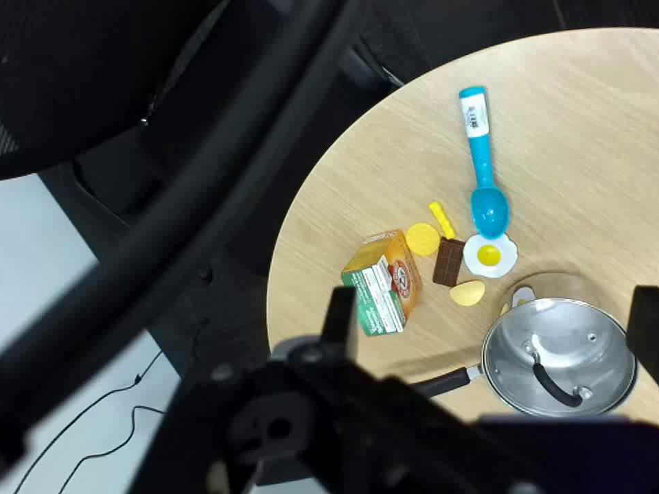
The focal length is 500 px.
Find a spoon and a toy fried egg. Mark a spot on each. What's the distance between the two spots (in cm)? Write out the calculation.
Spoon: at (489, 206), depth ~ 61.3 cm
Toy fried egg: at (489, 254), depth ~ 65.6 cm
Difference in the image plane ~ 6.0 cm
Depth difference = 65.6 - 61.3 = 4.3 cm
Distance = sqrt(difference in the image plane**2 + depth difference**2) = sqrt(6.0**2 + 4.3**2) = 7.4 cm
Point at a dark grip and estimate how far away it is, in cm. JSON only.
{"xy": [572, 400], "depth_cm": 60.3}
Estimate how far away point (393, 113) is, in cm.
62.0
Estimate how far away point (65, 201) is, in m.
1.709
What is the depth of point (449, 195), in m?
0.645
